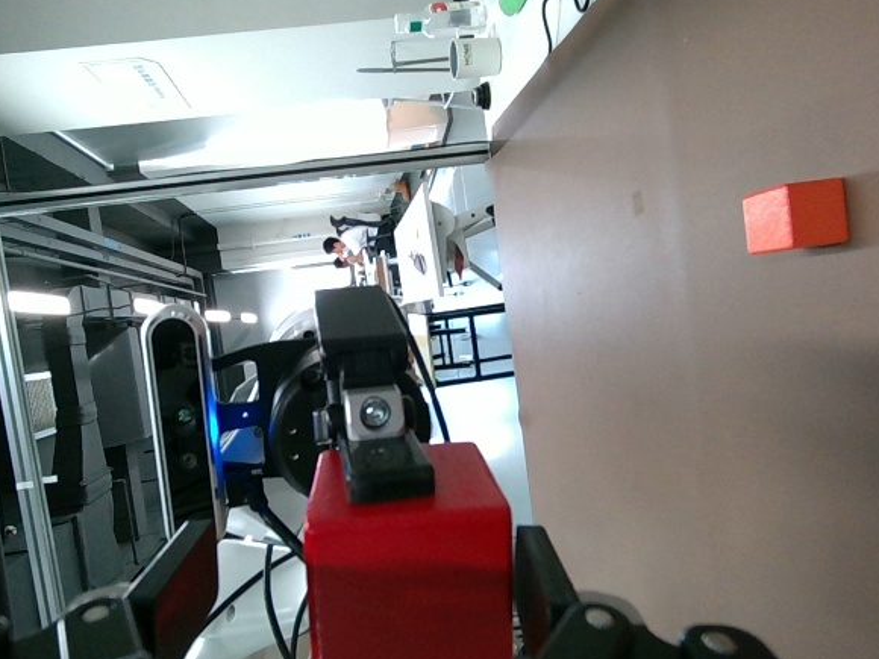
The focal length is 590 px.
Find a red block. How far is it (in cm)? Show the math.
Location: (409, 577)
Edges: (308, 568), (509, 568)
Apparent span = 509 - 308 = 201 px
True span: about 5.0 cm
Distance from the camera = focal length * true span / apparent span = 590 * 5.0 / 201 = 14.7 cm
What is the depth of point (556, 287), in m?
1.077
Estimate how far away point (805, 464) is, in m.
0.517
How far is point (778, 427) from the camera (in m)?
0.546
